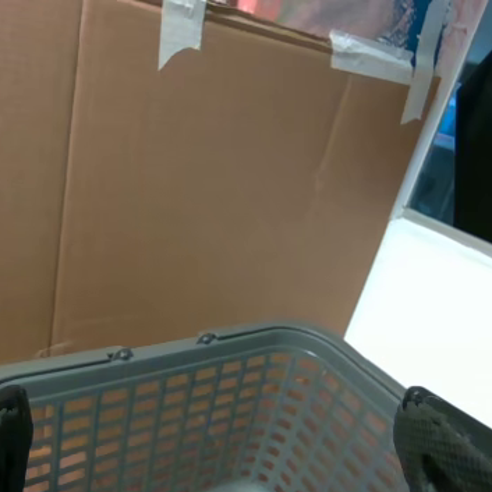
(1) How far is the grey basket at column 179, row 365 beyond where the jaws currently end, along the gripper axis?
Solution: 0.290 metres
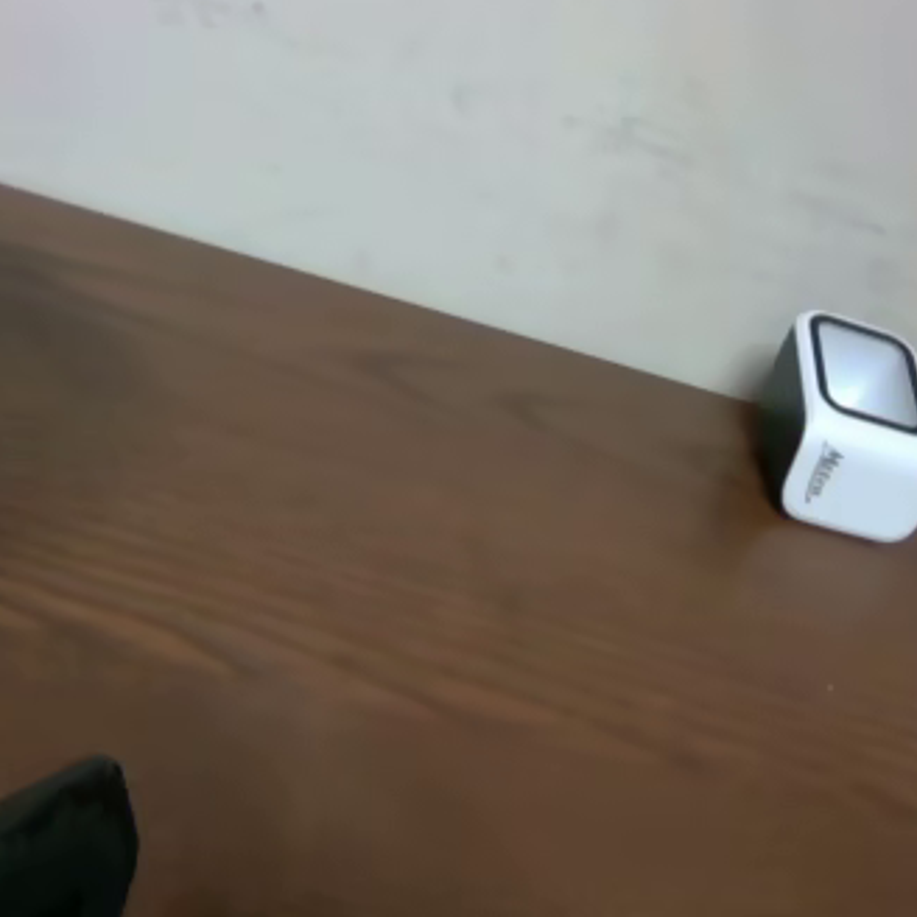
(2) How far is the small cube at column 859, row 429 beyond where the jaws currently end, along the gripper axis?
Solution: 0.383 metres
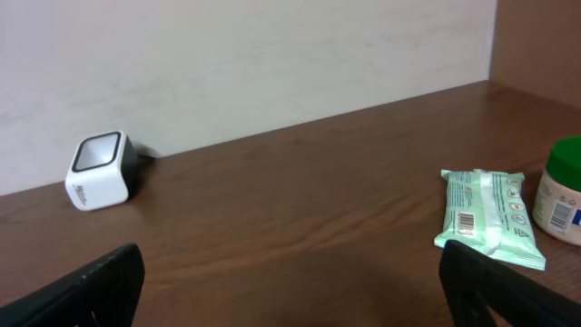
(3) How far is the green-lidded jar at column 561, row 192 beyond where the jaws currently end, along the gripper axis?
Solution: 0.157 metres
